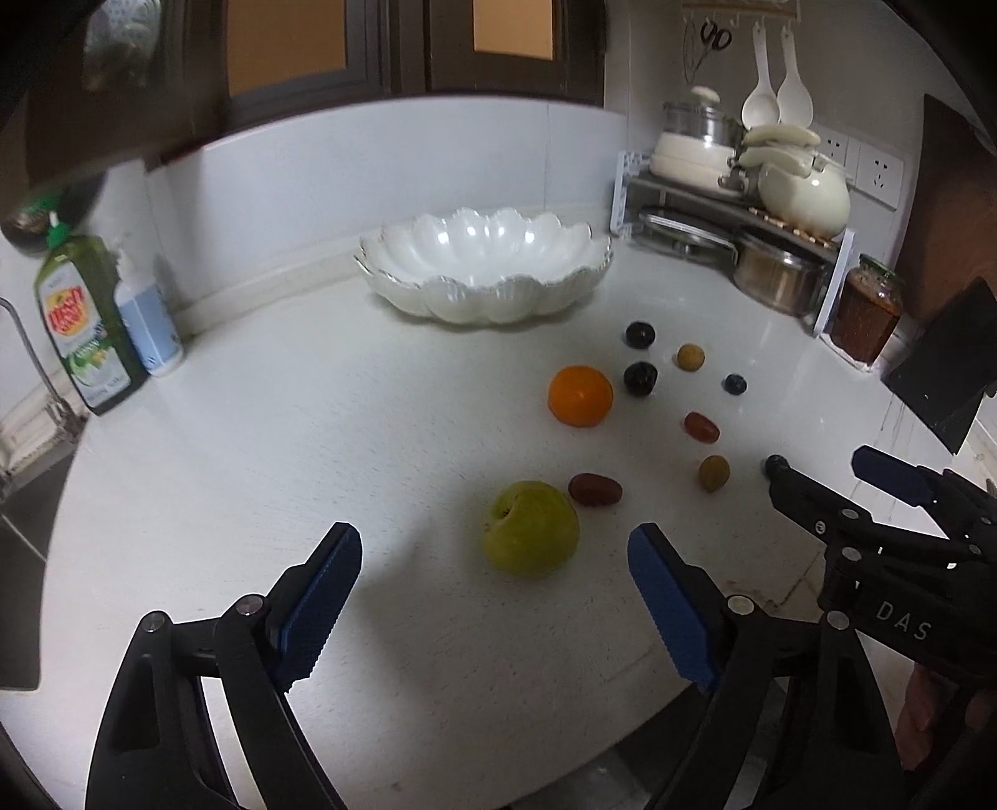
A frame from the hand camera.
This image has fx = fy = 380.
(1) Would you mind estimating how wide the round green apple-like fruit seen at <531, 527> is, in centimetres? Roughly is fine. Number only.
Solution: 4
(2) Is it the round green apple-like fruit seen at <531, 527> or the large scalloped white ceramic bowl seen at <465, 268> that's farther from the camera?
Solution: large scalloped white ceramic bowl
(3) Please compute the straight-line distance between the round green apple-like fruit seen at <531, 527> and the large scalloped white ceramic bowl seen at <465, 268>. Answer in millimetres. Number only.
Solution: 397
